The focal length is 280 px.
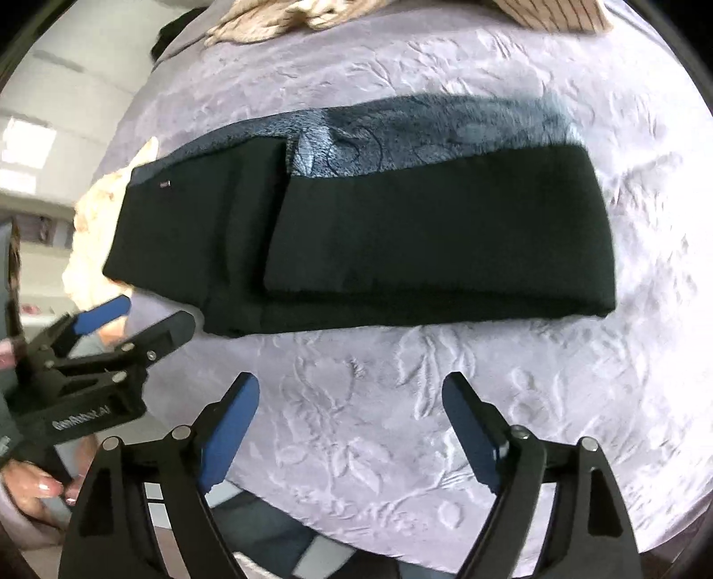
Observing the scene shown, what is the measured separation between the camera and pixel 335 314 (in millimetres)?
198

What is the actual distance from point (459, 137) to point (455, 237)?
77mm

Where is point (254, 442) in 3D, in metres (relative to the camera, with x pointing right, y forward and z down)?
(-0.096, 0.231, 0.134)

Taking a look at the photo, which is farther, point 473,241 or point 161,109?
point 161,109

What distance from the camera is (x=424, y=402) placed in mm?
175

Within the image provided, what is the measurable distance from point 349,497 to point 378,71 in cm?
39.2

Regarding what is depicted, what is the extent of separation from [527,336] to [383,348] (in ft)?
0.33

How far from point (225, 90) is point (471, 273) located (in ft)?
1.30

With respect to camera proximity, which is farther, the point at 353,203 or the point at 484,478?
the point at 353,203

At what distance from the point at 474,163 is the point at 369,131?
8.8cm

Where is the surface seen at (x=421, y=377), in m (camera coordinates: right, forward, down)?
(0.046, 0.177, 0.050)

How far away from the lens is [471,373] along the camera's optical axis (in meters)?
0.16

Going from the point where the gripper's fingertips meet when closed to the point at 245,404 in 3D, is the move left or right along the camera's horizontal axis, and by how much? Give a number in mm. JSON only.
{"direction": "left", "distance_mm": 43}

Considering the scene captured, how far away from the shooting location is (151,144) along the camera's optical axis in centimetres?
31.7

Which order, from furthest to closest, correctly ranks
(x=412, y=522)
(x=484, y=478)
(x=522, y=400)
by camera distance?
(x=412, y=522)
(x=522, y=400)
(x=484, y=478)

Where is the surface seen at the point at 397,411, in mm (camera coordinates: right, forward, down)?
(31, 183, 76)

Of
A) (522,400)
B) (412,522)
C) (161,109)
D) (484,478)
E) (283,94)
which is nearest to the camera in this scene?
(484,478)

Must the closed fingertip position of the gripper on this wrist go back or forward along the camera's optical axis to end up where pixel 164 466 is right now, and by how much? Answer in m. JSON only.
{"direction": "back", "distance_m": 0.076}

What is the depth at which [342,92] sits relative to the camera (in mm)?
207

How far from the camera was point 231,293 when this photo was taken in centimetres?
21.3

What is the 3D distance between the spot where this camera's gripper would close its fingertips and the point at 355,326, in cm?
7.6

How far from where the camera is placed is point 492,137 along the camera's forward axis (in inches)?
5.83

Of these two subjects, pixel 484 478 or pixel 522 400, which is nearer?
pixel 484 478

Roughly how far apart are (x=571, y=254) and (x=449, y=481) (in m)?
0.17

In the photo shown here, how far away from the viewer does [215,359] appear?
0.25 metres

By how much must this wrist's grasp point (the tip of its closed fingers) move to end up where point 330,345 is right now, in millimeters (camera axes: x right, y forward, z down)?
(-18, 81, -4)

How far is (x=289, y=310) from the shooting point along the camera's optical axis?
0.684 feet
